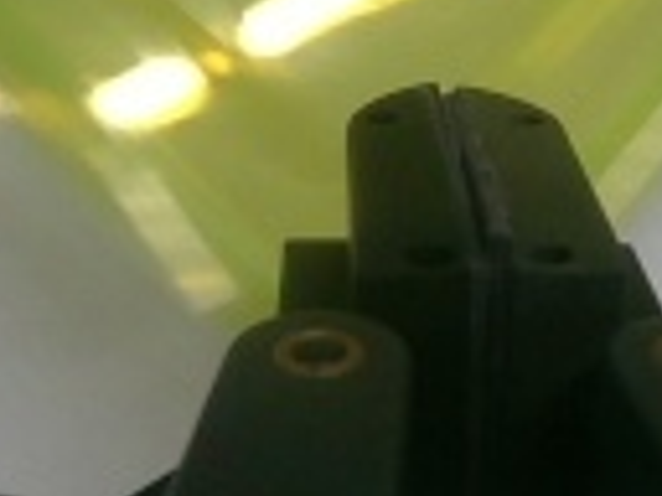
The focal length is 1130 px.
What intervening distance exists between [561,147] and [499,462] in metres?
0.04

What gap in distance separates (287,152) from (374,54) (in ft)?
0.07

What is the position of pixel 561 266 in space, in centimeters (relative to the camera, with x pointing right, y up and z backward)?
(1.8, -0.1, -8.6)

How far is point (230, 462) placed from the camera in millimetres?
69

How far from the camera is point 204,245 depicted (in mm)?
172

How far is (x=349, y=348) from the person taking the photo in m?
0.08

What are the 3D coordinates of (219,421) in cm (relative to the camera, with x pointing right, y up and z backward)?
(-0.7, -1.1, -7.3)

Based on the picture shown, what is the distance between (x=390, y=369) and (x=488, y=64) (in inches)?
4.49

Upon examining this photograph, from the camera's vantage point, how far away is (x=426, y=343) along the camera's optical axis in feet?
0.29

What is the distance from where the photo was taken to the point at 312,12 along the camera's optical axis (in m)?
0.18

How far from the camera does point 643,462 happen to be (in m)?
0.07

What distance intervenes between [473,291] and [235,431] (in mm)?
24

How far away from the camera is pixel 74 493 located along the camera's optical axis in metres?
0.16

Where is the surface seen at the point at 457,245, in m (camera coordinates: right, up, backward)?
(0.010, 0.000, -0.089)

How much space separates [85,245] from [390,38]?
0.06m

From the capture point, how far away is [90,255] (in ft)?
0.56

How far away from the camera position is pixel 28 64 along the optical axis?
17.3cm

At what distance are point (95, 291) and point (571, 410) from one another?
98 millimetres
